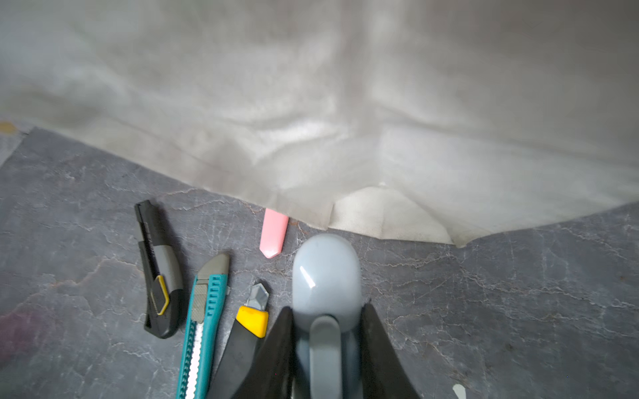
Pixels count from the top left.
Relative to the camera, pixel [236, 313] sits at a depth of 22 centimetres.
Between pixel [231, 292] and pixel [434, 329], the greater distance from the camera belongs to pixel [231, 292].
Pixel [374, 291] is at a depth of 21 centimetres.
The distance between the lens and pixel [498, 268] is 20 centimetres.
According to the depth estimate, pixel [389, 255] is 22 centimetres from the camera.
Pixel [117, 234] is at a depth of 28 centimetres.
